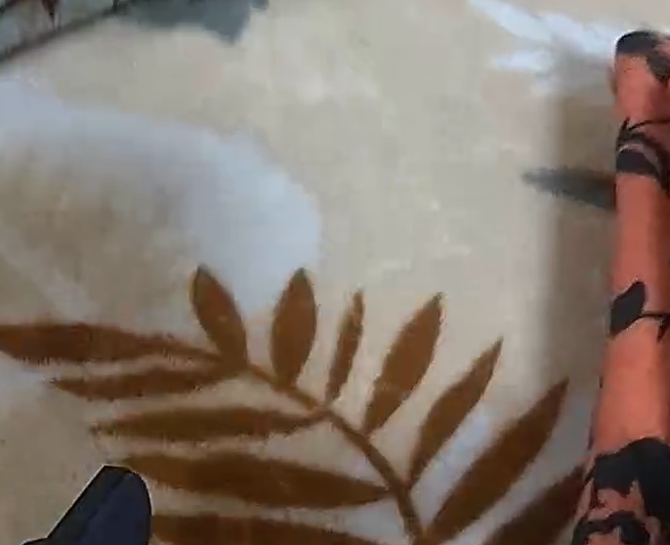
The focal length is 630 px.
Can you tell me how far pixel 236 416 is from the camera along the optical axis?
13.7cm

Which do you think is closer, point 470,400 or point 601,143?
point 470,400

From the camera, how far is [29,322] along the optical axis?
0.139 meters

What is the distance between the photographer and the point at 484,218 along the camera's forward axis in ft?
0.554

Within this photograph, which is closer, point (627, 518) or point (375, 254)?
point (627, 518)

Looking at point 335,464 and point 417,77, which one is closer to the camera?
point 335,464

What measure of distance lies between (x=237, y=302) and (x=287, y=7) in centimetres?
10.7

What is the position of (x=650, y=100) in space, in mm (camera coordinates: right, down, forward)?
(87, -49, 156)

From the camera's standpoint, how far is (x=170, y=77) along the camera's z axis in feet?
0.581

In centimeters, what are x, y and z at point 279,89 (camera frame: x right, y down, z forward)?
(-1.7, -5.4, 18.0)

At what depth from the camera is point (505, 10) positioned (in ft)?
0.696

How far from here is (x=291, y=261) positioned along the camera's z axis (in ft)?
0.512

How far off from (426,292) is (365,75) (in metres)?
0.074

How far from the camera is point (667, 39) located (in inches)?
6.56

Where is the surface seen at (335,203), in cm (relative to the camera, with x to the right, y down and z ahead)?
(0.0, -1.8, 16.5)

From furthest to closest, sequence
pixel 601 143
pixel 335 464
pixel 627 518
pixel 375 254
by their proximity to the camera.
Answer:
pixel 601 143, pixel 375 254, pixel 335 464, pixel 627 518

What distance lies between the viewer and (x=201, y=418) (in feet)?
0.444

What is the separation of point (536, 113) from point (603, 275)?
59mm

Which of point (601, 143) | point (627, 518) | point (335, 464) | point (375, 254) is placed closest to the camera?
point (627, 518)

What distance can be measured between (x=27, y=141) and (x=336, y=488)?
0.407ft

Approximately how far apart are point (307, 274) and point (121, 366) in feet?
0.165

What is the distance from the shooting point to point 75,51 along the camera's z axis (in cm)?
17.6

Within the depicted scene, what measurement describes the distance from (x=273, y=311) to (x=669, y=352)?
93 mm
